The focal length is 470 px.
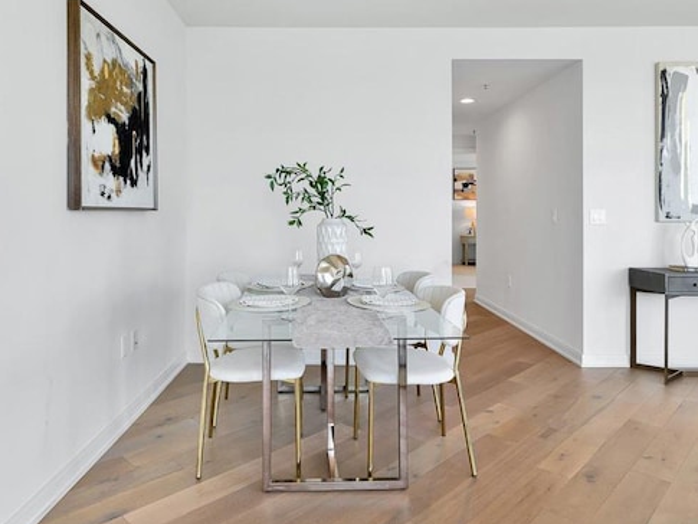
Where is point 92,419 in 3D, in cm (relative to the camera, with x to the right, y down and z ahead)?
(-117, 72, 223)

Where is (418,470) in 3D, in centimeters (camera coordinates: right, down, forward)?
(31, 91, 208)

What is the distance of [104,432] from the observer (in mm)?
2313

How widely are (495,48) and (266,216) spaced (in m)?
2.17

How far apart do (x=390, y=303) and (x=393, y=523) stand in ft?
2.80

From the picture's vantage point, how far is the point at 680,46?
3.41m

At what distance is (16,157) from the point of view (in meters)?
1.68

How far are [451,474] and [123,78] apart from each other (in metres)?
2.50

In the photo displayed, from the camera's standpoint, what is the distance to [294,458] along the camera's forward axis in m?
2.20

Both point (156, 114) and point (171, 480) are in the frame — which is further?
point (156, 114)

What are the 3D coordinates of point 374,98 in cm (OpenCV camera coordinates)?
(20, -125, 355)

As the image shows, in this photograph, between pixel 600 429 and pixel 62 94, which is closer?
pixel 62 94

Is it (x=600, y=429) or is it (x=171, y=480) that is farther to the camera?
(x=600, y=429)

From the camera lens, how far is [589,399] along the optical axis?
2891 mm

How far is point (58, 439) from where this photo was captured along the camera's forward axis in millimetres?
1951

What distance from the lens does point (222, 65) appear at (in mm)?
3573

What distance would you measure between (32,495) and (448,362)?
66.9 inches

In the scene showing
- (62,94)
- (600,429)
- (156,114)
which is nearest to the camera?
(62,94)

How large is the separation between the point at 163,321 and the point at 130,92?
1.45 metres

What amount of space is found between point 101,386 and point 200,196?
1.70 meters

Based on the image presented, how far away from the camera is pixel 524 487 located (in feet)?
6.38

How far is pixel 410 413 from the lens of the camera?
8.76 feet

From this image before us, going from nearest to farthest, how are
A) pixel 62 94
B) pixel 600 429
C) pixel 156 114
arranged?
pixel 62 94 → pixel 600 429 → pixel 156 114
